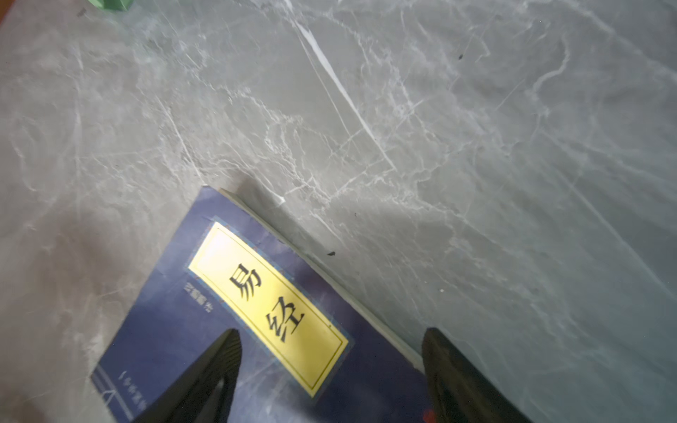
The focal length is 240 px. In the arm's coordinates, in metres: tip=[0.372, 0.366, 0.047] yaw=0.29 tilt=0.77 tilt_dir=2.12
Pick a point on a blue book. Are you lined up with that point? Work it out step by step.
Blue book: at (328, 366)
Going straight down, the gripper lands at: (337, 331)
Offset right in the picture: about -0.004 m
Offset up in the picture: about -0.014 m
Picture right, in the arm's axes = (cos(yaw), sin(yaw)) = (cos(0.29), sin(0.29)) = (0.958, 0.286)
Picture up, in the arm's axes = (-sin(yaw), cos(yaw)) = (-0.286, 0.958)
Move = offset right * picture right + offset up * picture up = -0.004 * (0.958, 0.286) + (-0.014) * (-0.286, 0.958) = (0.000, -0.015) m
Target = tip + move = (0.372, 0.366) + (0.000, -0.015) = (0.372, 0.351) m
Length of the move = sqrt(0.000^2 + (-0.015)^2) = 0.015 m
Lined up (within 0.02 m)? 0.015 < 0.02, so yes
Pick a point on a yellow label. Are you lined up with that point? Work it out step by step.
Yellow label: at (299, 335)
Going straight down, the gripper lands at: (337, 331)
Offset right in the picture: about -0.019 m
Offset up in the picture: about -0.003 m
Picture right, in the arm's axes = (cos(yaw), sin(yaw)) = (cos(0.29), sin(0.29)) = (0.958, 0.286)
Picture up, in the arm's axes = (-sin(yaw), cos(yaw)) = (-0.286, 0.958)
Move = offset right * picture right + offset up * picture up = -0.019 * (0.958, 0.286) + (-0.003) * (-0.286, 0.958) = (-0.017, -0.008) m
Target = tip + move = (0.372, 0.366) + (-0.017, -0.008) = (0.355, 0.358) m
Length of the move = sqrt((-0.017)^2 + (-0.008)^2) = 0.019 m
Lined up (within 0.02 m)? 0.019 < 0.02, so yes
